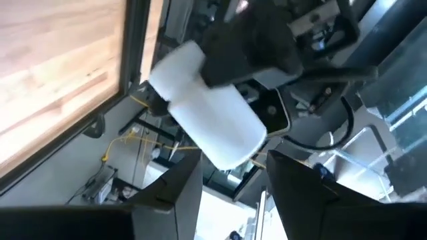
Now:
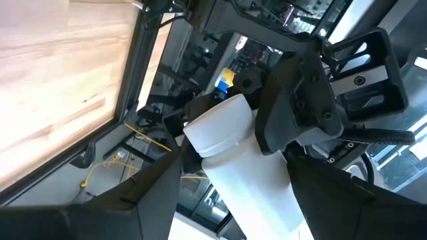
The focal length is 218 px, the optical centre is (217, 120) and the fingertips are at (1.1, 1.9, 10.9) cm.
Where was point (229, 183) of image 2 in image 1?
[190, 119]
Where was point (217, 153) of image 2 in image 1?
[176, 95]
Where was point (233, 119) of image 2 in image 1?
[184, 63]
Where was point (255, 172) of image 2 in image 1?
[210, 106]
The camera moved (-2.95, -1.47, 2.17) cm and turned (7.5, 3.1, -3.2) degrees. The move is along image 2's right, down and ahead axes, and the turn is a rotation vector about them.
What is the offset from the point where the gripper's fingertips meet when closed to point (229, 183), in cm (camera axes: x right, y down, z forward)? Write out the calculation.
Same point in image 1: (190, 119)
Lens distortion: small
With the camera's turn undone = (190, 119) rotated by (-7.5, -3.1, 3.2) degrees = (177, 146)
Shift in x = 177 - 229 = -52 px
Pixels from centre = 177 - 217 = -40 px
Depth = (focal length * move right - pixels from centre * move ahead) / shift = (218 * (-2.95) - (-40) * 2.17) / (-52) = (-643.1 - (-86.8)) / (-52) = -556.3 / (-52) = 10.7 cm
Right of the camera = (x - centre x) * depth / focal length = (229 - 217) * 10.7 / 218 = 0.6 cm
Down from the camera = (y - centre y) * depth / focal length = (183 - 120) * 10.7 / 218 = 3.1 cm
From the fingertips = (right, down, depth) - fingertips = (0.6, 3.1, 10.7) - (1.1, 1.9, 10.9) = (-0.5, 1.2, -0.2) cm
Between the fingers? maybe
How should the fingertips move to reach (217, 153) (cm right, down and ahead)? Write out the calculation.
Same point in image 1: (176, 95)
Lens distortion: small
With the camera's turn undone = (176, 95) rotated by (-7.5, -3.1, 3.2) degrees = (165, 121)
Shift in x = 165 - 217 = -52 px
Pixels from centre = 165 - 217 = -52 px
Depth = (focal length * move right - pixels from centre * move ahead) / shift = (218 * (-2.95) - (-52) * 2.17) / (-52) = (-643.1 - (-112.84)) / (-52) = -530.26 / (-52) = 10.2 cm
Right of the camera = (x - centre x) * depth / focal length = (217 - 217) * 10.2 / 218 = 0.0 cm
Down from the camera = (y - centre y) * depth / focal length = (153 - 120) * 10.2 / 218 = 1.5 cm
From the fingertips = (right, down, depth) - fingertips = (0.0, 1.5, 10.2) - (1.1, 1.9, 10.9) = (-1.1, -0.4, -0.7) cm
Between the fingers? yes
